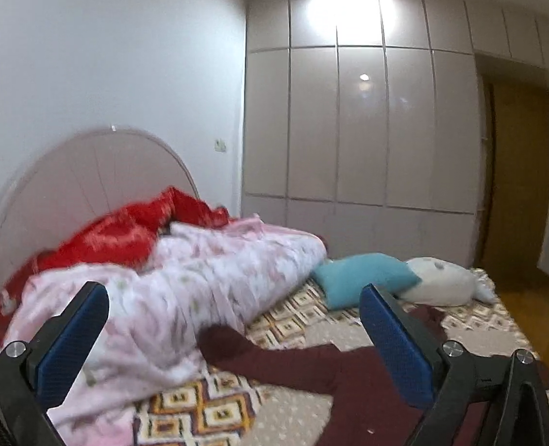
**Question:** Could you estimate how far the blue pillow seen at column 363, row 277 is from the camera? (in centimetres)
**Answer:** 123.8 centimetres

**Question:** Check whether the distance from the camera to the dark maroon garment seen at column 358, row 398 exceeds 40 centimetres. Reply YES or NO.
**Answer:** YES

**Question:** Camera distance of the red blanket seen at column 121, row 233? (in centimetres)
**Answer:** 112.6 centimetres

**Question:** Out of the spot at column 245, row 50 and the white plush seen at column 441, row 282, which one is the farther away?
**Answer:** the spot at column 245, row 50

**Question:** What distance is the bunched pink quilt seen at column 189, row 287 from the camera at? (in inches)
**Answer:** 33.3 inches

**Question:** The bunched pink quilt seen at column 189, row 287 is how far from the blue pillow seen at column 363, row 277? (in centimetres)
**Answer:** 74.7 centimetres

